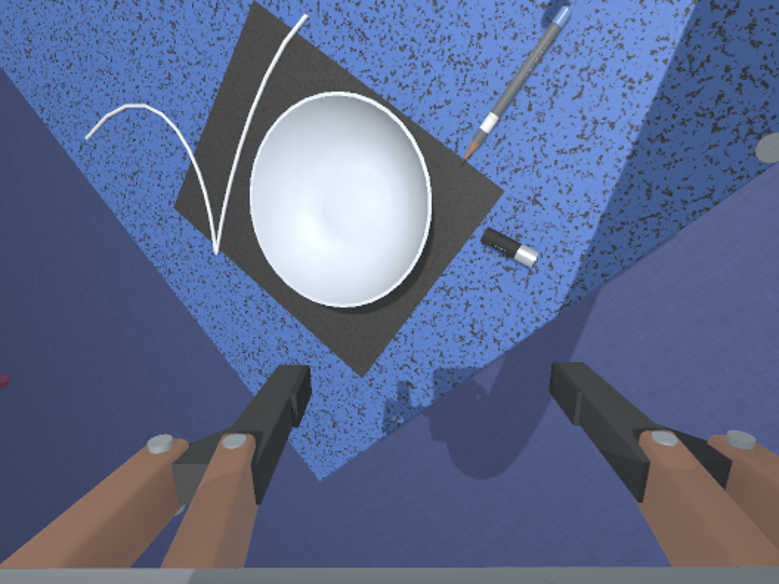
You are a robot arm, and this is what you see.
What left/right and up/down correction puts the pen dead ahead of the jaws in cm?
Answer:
8.8 right / 13.3 up
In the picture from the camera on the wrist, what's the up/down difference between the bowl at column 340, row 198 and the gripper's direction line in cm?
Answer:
3.8 up
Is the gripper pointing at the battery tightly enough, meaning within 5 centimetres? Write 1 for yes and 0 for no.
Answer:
0
